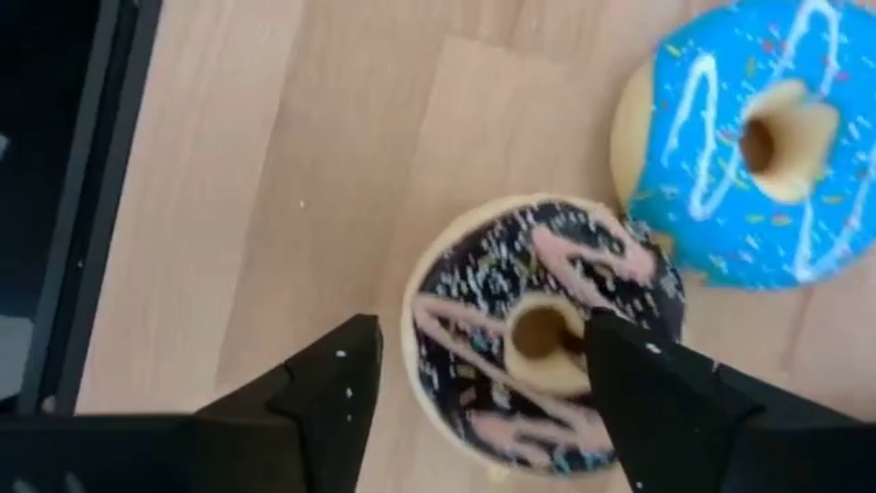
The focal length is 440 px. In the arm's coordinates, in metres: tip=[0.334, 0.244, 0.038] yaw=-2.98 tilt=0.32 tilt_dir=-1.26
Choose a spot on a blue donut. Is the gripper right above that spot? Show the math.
Blue donut: at (764, 244)
Where the gripper would land: (482, 315)
Error right in the image: about 0.076 m
Error up in the image: about 0.019 m
Image right, in the arm's axes = (cos(yaw), sin(yaw)) = (cos(-2.98), sin(-2.98)) = (-0.987, -0.161)
Image up, in the arm's axes = (-sin(yaw), cos(yaw)) = (0.161, -0.987)
Move = error right * image right + error up * image up = 0.076 * (-0.987, -0.161) + 0.019 * (0.161, -0.987) = (-0.072, -0.031) m
New position = tip + move = (0.334, 0.244) + (-0.072, -0.031) = (0.262, 0.213) m
Distance to move = sqrt((-0.072)^2 + (-0.031)^2) = 0.078 m
Lined up (within 0.02 m)? 0.078 >= 0.02, so no
